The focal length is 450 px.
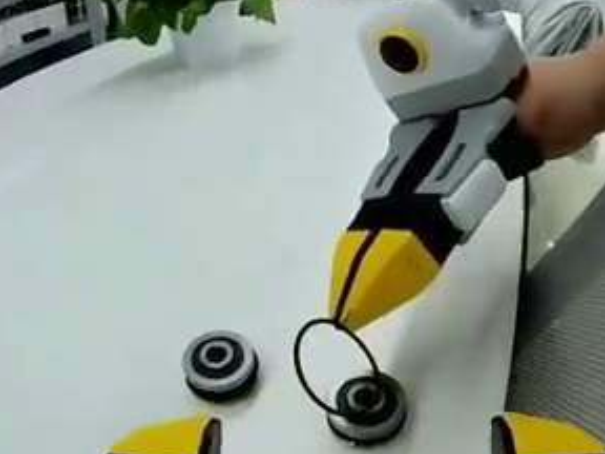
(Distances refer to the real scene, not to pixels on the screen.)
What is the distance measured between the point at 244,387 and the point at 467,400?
0.13 metres

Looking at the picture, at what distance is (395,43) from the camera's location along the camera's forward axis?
20.7 centimetres

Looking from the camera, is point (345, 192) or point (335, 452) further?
point (345, 192)

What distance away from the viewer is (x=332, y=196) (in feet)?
1.34

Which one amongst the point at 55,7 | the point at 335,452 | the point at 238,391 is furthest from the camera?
the point at 55,7

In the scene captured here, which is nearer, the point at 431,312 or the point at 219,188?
the point at 431,312

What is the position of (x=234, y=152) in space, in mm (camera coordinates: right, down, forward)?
(-79, -84, 499)

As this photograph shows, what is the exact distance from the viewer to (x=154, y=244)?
364 millimetres

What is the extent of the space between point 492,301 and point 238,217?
223 millimetres

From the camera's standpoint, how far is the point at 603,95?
221 millimetres

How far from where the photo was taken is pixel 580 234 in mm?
263

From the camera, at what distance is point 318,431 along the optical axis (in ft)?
0.72

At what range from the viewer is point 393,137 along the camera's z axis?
0.25 metres

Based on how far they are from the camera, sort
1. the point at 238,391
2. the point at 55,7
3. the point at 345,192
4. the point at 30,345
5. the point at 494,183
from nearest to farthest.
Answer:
the point at 494,183, the point at 238,391, the point at 30,345, the point at 345,192, the point at 55,7

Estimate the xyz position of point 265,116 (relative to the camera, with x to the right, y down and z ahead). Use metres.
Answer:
(-0.051, -0.146, 0.583)

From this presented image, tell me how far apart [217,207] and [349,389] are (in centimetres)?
23.4

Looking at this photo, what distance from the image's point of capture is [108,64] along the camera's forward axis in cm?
94.8

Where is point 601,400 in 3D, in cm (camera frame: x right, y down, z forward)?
(15.4, 9.5, 18.3)

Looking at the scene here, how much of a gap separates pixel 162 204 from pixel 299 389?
24.4cm

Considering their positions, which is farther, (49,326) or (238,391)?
(49,326)

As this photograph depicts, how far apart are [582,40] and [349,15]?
2.347 feet

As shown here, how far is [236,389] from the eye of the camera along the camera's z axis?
0.23 m

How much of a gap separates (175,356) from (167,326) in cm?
2.8
